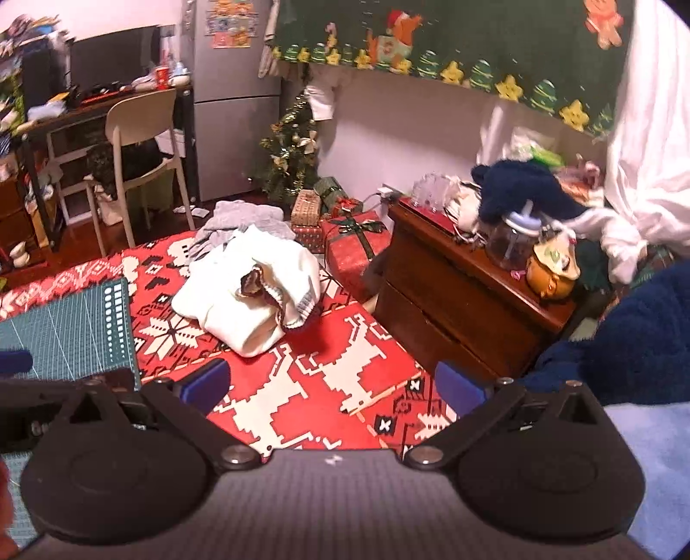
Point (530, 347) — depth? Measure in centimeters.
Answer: around 56.7 cm
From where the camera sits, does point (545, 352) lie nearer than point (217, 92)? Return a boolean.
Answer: true
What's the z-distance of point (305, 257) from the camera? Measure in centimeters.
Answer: around 42.1 cm
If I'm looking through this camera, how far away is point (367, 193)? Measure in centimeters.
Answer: around 139.7 cm
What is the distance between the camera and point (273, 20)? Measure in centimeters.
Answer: around 110.7 cm
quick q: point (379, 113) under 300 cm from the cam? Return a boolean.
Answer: true
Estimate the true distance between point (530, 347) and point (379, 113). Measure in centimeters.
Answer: around 104.1 cm
